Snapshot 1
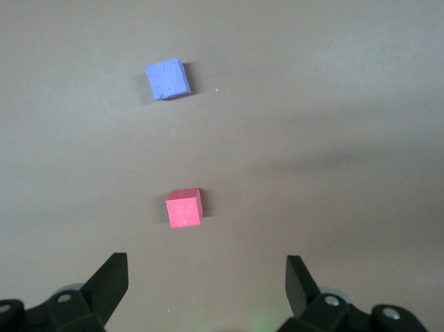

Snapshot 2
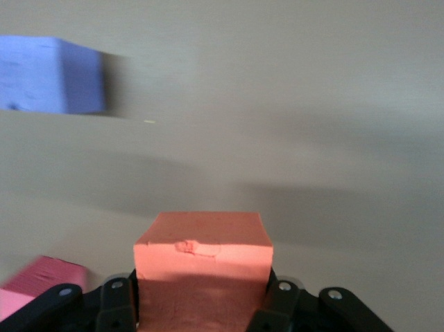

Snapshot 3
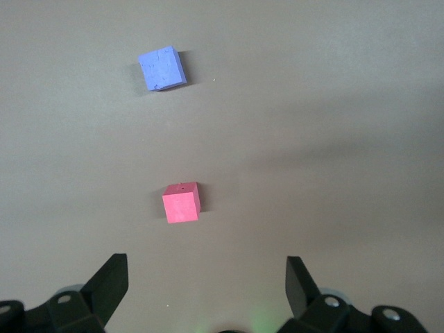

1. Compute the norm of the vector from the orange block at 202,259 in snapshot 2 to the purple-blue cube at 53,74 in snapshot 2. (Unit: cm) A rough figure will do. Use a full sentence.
The direct distance between the orange block at 202,259 in snapshot 2 and the purple-blue cube at 53,74 in snapshot 2 works out to 20 centimeters.
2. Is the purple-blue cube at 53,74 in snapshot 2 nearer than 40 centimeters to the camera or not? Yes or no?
Yes.
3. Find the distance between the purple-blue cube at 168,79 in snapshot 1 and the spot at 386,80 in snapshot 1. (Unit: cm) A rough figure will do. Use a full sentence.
The real-world distance between the purple-blue cube at 168,79 in snapshot 1 and the spot at 386,80 in snapshot 1 is approximately 42 centimeters.
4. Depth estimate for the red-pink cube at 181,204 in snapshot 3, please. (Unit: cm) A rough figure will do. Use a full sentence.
The red-pink cube at 181,204 in snapshot 3 appears at a camera distance of 52 centimeters.
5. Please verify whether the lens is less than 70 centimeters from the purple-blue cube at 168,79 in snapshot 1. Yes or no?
Yes.
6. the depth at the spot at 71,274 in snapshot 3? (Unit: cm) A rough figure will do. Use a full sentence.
The camera is separated from the spot at 71,274 in snapshot 3 by 63 centimeters.
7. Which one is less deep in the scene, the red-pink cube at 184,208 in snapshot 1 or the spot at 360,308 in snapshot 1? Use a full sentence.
Depth-wise, of the red-pink cube at 184,208 in snapshot 1 and the spot at 360,308 in snapshot 1, the nearer is the red-pink cube at 184,208 in snapshot 1.
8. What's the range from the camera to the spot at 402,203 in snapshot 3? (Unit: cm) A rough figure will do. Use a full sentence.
The depth of the spot at 402,203 in snapshot 3 is 58 centimeters.
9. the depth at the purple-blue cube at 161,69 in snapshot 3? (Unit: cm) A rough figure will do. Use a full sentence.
As far as I can tell, the purple-blue cube at 161,69 in snapshot 3 is 45 centimeters from the camera.
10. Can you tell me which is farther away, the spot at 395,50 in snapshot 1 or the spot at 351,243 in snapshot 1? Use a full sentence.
Comparing the spot at 395,50 in snapshot 1 with the spot at 351,243 in snapshot 1, the object at greater depth is the spot at 351,243 in snapshot 1.
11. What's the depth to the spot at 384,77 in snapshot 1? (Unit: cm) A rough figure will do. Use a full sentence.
The camera's distance to the spot at 384,77 in snapshot 1 comes out to 53 centimeters.
